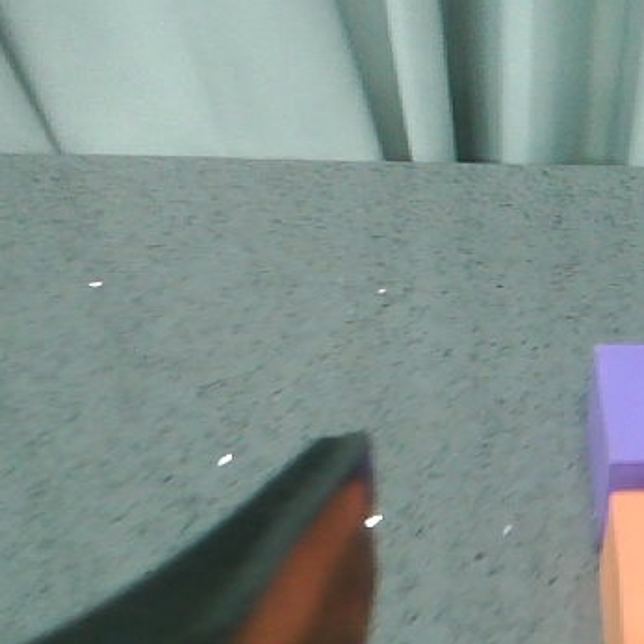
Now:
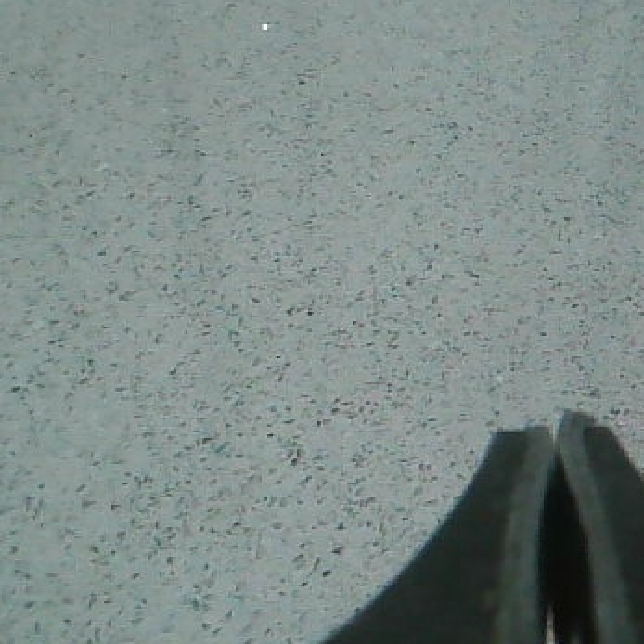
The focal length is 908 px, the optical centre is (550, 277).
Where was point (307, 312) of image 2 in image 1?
out of view
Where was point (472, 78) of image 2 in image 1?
[224, 424]
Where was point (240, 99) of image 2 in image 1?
out of view
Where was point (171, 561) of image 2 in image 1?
out of view
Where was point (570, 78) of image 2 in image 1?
[333, 410]
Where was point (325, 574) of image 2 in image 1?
out of view
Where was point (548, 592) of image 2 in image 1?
on the gripper
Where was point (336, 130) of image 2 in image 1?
[60, 526]
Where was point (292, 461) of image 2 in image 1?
out of view
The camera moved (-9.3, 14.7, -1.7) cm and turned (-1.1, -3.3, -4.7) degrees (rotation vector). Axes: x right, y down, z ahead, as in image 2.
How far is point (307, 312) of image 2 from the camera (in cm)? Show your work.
Match in image 1: out of view, so can't triangulate
Depth by eye ≈ 33.2 cm
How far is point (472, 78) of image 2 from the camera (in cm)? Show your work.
Match in image 1: (224, 424)
Lens distortion: small
Without the rotation = (224, 424) rotated by (1.1, 3.3, 4.7) degrees = (273, 379)
Parallax in y = 379 - 78 = 301 px
Pixels from centre = 379 - 277 = 102 px
Depth = (focal length * move down - pixels from centre * move ahead) / parallax = (908 * 14.7 - 102 * (-1.7)) / 301 = (13347.6 - (-173.4)) / 301 = 13521 / 301 = 44.9 cm
